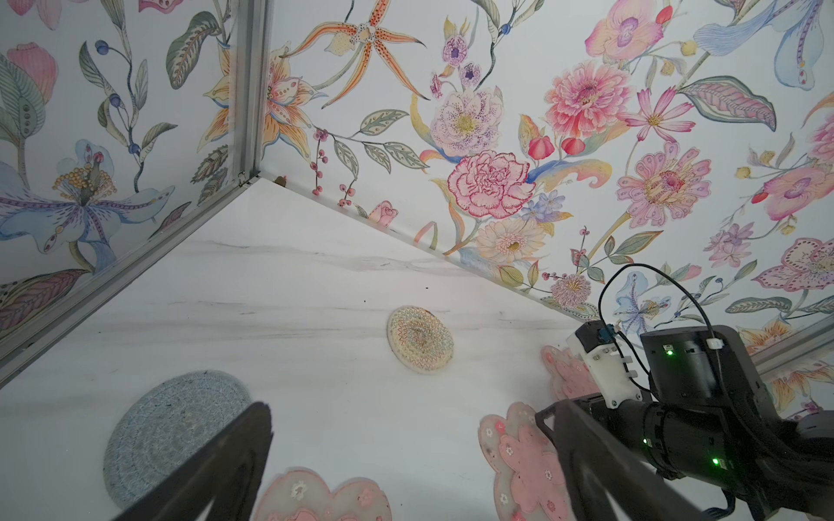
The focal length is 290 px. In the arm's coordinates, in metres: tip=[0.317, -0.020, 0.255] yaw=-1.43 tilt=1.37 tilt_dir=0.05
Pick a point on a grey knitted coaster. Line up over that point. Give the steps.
Grey knitted coaster: at (176, 433)
Where the gripper would land: below the image
Gap right in the image ~ -0.121 m
Gap up in the image ~ 0.069 m
Image right, in the arm's axes = (cos(yaw), sin(yaw)) = (cos(-1.43), sin(-1.43)) = (0.140, -0.990)
Image up, in the arm's axes = (-sin(yaw), cos(yaw)) = (0.990, 0.140)
Move = gap right * image right + gap up * image up = -0.121 * (0.140, -0.990) + 0.069 * (0.990, 0.140) = (0.051, 0.129) m
Goal = tip + move = (0.317, -0.020) + (0.051, 0.129) = (0.368, 0.109) m
Length of the move = sqrt(0.051**2 + 0.129**2) = 0.139 m
Lined up before the move (within 0.02 m)? 0.139 >= 0.02, so no
